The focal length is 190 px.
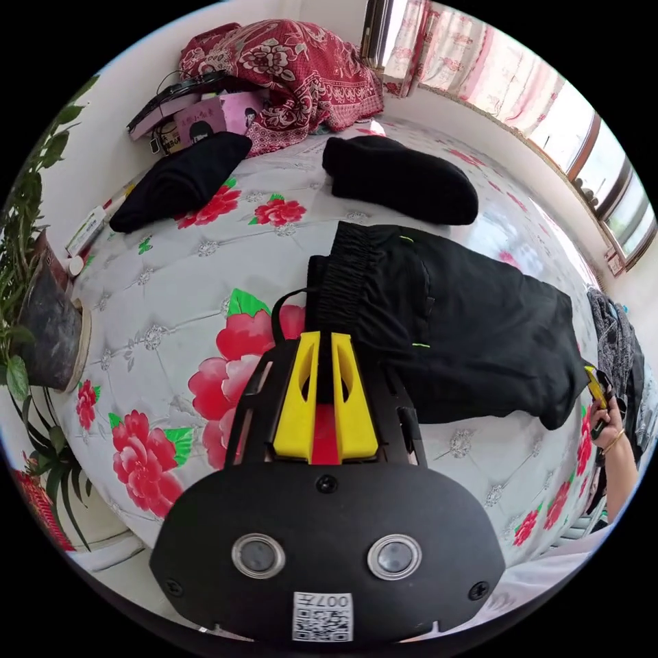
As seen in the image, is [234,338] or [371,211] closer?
[234,338]

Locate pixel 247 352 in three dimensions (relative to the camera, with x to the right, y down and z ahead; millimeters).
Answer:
(-78, 17, 170)

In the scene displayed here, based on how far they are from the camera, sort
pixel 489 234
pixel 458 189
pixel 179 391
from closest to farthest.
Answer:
pixel 179 391, pixel 458 189, pixel 489 234

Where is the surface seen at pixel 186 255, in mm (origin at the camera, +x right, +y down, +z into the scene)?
(-199, -109, 208)

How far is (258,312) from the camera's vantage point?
185mm

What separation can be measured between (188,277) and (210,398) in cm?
15.1

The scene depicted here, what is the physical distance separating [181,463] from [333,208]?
37.5 cm

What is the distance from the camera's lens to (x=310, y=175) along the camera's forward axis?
0.964ft

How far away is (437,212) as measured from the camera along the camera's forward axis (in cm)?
24.5

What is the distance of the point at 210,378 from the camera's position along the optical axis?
15.9cm

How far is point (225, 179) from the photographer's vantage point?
0.27m

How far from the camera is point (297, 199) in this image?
0.851 ft

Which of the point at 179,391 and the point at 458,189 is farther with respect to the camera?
the point at 458,189

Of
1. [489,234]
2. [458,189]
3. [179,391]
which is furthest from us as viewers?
[489,234]

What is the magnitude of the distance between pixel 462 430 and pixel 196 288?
1.095 ft

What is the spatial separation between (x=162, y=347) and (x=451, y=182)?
1.439 feet

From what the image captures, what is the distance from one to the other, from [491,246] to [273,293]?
1.368ft

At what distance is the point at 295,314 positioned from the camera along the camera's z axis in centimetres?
18.7

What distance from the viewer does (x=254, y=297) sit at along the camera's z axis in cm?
19.1

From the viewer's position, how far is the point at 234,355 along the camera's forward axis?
169mm

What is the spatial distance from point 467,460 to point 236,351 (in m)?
0.26

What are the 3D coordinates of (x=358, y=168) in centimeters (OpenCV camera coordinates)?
(4.0, -24.3, 21.8)

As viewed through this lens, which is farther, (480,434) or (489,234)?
(489,234)
